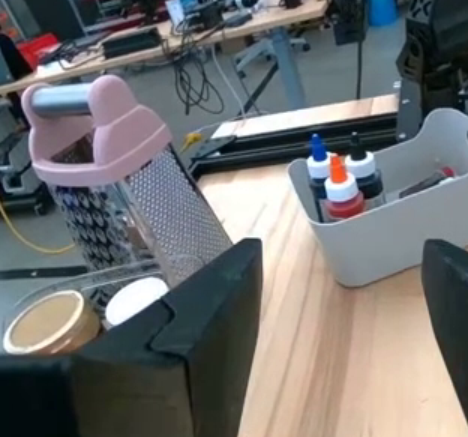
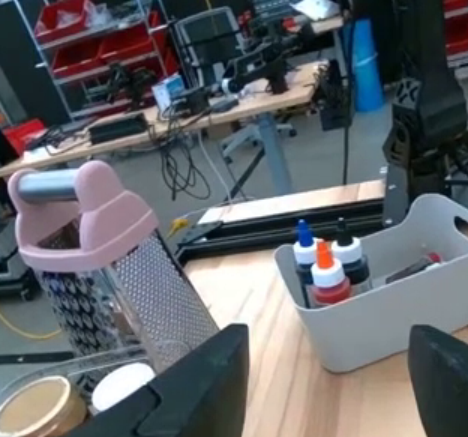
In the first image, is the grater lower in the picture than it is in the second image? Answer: No
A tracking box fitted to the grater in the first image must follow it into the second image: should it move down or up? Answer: Down
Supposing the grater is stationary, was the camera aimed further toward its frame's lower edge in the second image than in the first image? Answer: No
